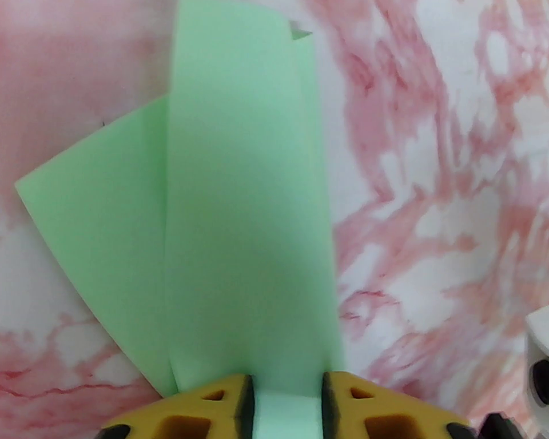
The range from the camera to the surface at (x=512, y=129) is 7in.
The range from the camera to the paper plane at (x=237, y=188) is 3in.
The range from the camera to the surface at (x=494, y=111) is 6in.
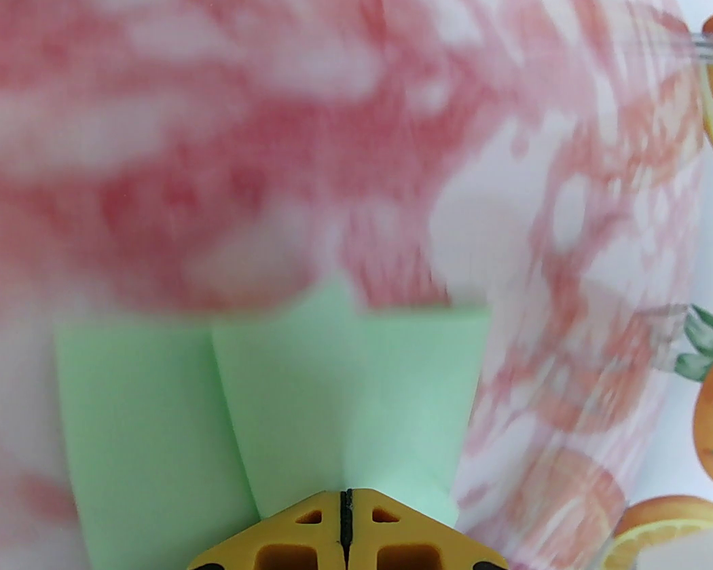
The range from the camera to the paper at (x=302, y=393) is 3in.
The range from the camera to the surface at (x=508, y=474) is 6in.
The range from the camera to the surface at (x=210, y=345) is 3in.
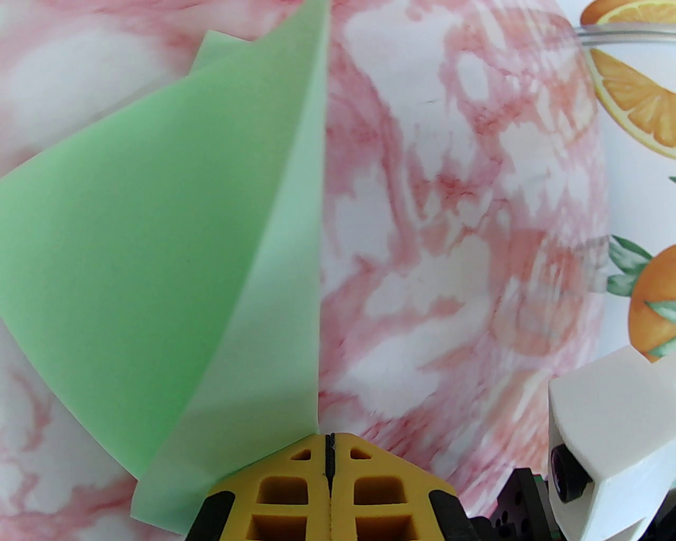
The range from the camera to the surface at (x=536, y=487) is 4in.
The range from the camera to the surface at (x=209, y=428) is 3in.
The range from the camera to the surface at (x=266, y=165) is 3in.
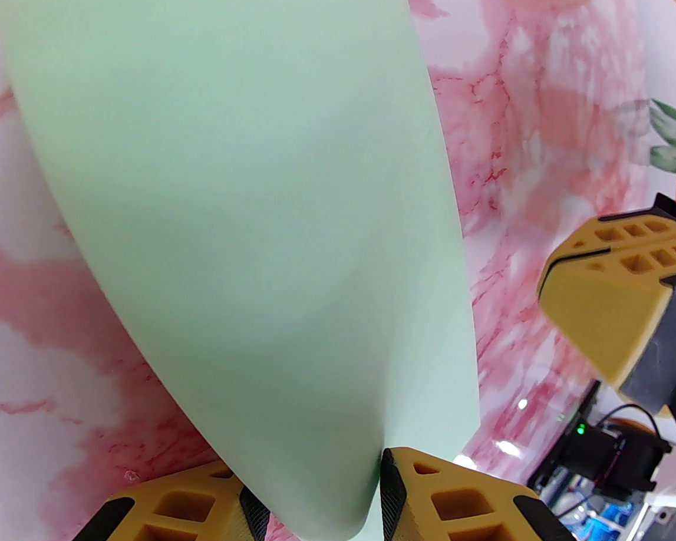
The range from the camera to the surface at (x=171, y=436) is 3in.
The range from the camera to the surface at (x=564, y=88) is 6in.
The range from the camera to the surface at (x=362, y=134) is 3in.
